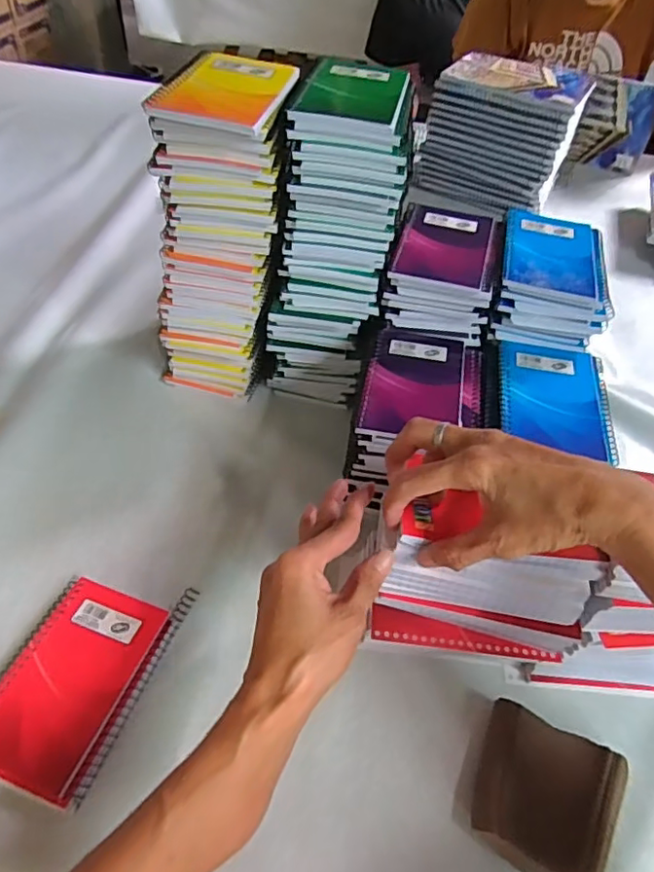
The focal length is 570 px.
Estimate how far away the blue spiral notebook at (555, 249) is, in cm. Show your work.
Edge pixels: (503, 257), (597, 256)
True size: about 8.7 cm
Apparent size = sqrt((597 - 503)^2 + (257 - 256)^2) = 94 px
Depth = focal length * true size / apparent size = 570 * 8.7 / 94 = 52.8 cm
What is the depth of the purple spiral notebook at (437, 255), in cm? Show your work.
Edge pixels: (398, 240), (496, 258)
True size: about 9.2 cm
Apparent size = sqrt((496 - 398)^2 + (258 - 240)^2) = 100 px
Depth = focal length * true size / apparent size = 570 * 9.2 / 100 = 52.4 cm
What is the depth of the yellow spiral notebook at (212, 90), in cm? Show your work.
Edge pixels: (143, 108), (299, 72)
True size: about 12.2 cm
Apparent size = sqrt((299 - 143)^2 + (108 - 72)^2) = 160 px
Depth = focal length * true size / apparent size = 570 * 12.2 / 160 = 43.5 cm
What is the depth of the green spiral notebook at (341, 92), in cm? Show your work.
Edge pixels: (295, 94), (410, 105)
True size: about 9.3 cm
Apparent size = sqrt((410 - 295)^2 + (105 - 94)^2) = 116 px
Depth = focal length * true size / apparent size = 570 * 9.3 / 116 = 45.7 cm
